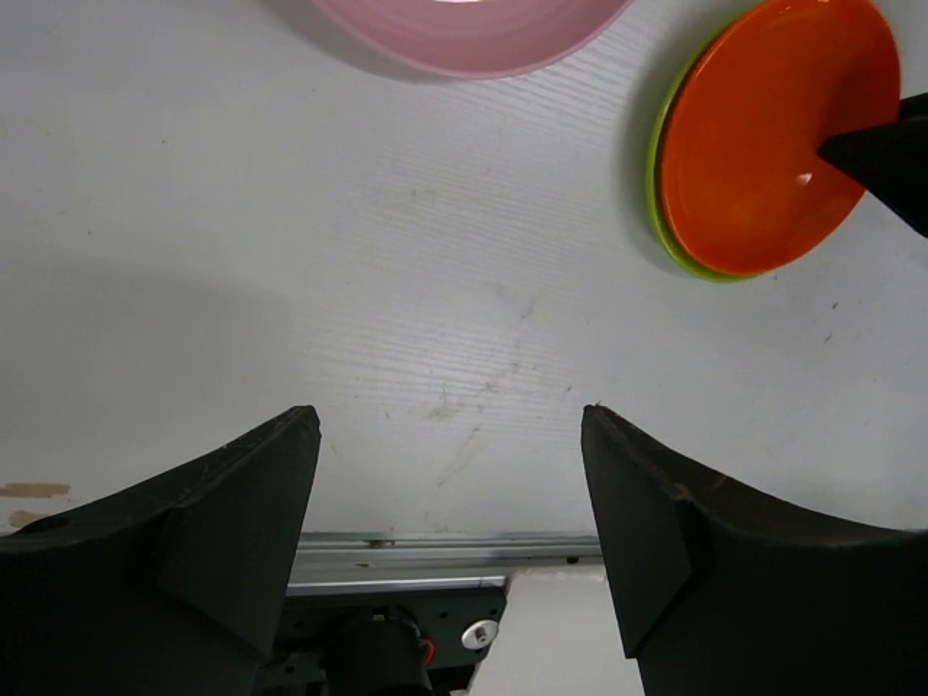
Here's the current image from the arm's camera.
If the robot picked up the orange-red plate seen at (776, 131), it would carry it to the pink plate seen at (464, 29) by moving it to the left in the frame.
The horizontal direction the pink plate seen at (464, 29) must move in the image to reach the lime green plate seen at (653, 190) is right.
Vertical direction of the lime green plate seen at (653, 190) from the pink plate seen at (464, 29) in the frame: down
